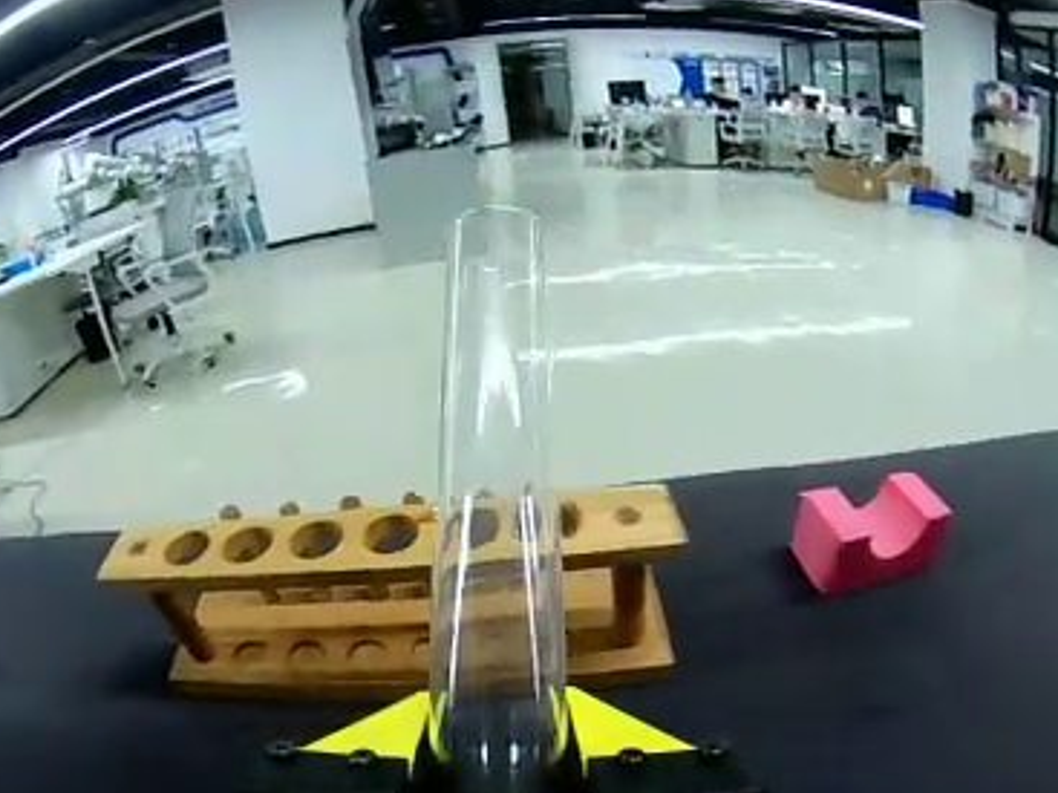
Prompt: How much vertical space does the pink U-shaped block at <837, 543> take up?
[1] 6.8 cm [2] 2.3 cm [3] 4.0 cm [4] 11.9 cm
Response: [3]

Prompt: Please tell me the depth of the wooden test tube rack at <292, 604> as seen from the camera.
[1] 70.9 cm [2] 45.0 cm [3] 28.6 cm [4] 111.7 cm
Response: [3]

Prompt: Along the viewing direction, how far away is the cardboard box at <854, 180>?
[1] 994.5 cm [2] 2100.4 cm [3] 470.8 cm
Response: [3]

